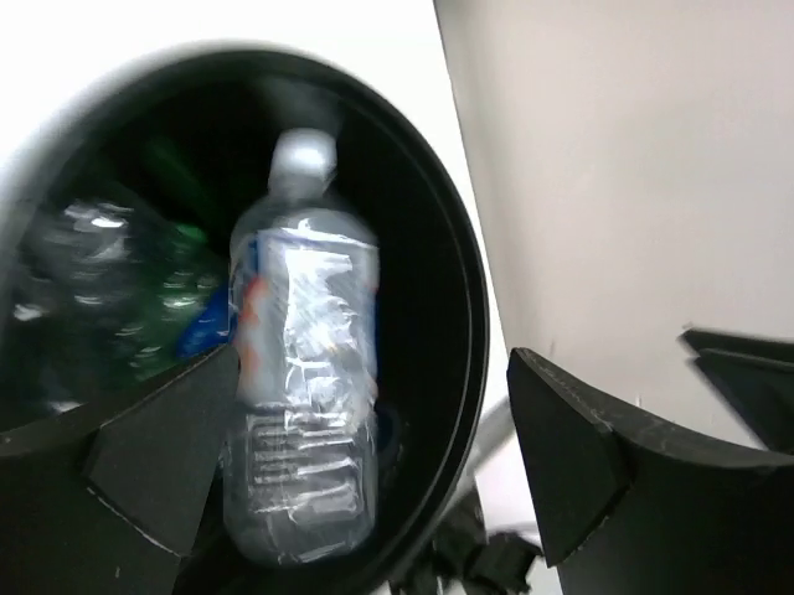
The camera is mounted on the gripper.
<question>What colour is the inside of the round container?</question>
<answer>Black</answer>
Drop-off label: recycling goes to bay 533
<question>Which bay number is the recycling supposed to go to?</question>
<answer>The recycling should go to bay 533.</answer>
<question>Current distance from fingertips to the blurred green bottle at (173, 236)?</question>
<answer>about 0.205 m</answer>
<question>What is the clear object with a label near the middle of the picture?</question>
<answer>It is a plastic bottle.</answer>
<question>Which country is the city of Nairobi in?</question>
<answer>Kenya</answer>
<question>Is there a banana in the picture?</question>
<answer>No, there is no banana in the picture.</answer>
